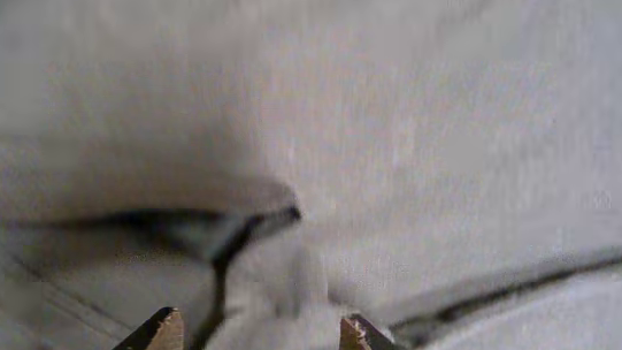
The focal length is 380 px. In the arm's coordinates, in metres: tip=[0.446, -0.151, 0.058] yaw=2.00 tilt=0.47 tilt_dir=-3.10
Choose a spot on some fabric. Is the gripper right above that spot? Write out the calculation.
Fabric: at (354, 124)
Spot straight below the gripper: (232, 271)
Offset right in the image ≈ 0.054 m
Offset up in the image ≈ 0.064 m
Image right, in the arm's axes = (cos(yaw), sin(yaw)) = (cos(2.00), sin(2.00)) = (-0.416, 0.909)
Image up, in the arm's axes = (-sin(yaw), cos(yaw)) = (-0.909, -0.416)
Move = offset right × image right + offset up × image up = 0.054 × (-0.416, 0.909) + 0.064 × (-0.909, -0.416) = (-0.081, 0.022) m
Goal = tip + move = (0.446, -0.151) + (-0.081, 0.022) = (0.365, -0.129) m
Length of the move = √((-0.081)² + 0.022²) = 0.084 m
Lined up (within 0.02 m)? 0.084 ≥ 0.02, so no
